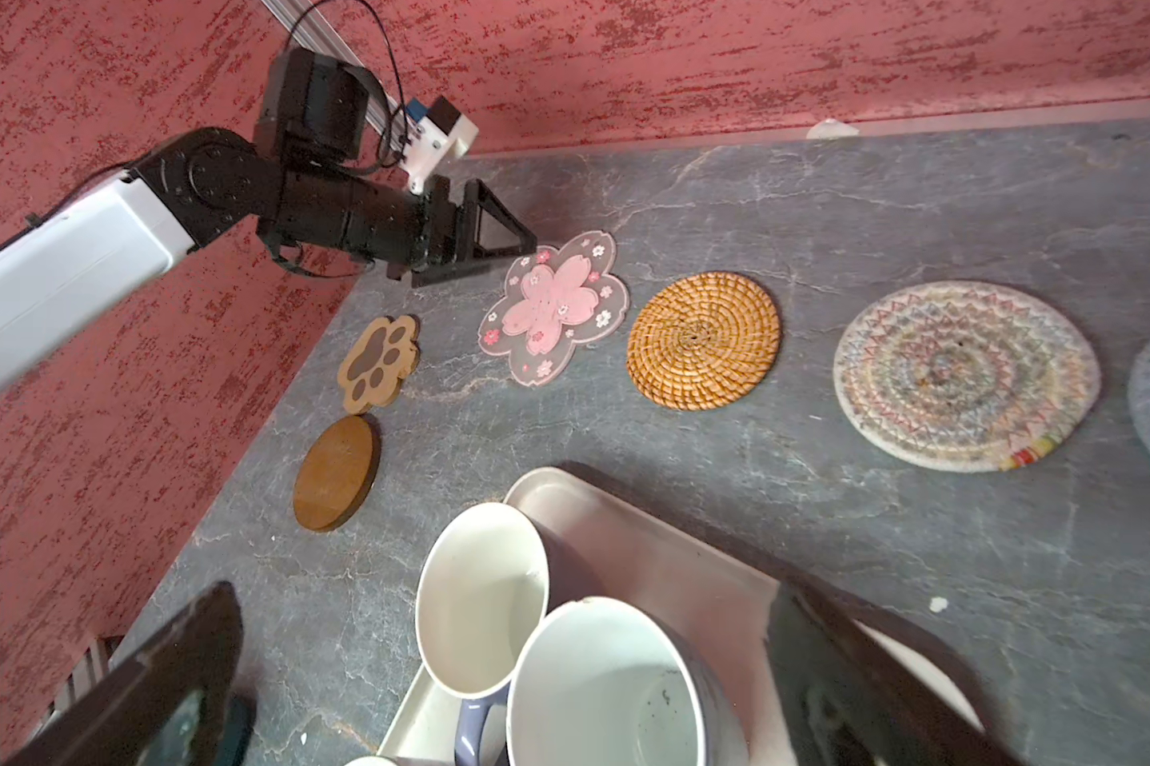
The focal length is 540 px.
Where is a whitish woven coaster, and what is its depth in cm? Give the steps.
Pixel: (962, 372)
Edge pixels: (957, 471), (976, 282)
Size in the image = √((976 - 957)² + (471 - 282)²) = 190 px
Actual size ≈ 10.2 cm
Depth = focal length × actual size / size in the image = 540 × 10.2 / 190 = 29.0 cm
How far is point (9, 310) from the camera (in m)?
0.30
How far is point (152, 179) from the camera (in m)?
0.33
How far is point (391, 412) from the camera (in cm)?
55.2
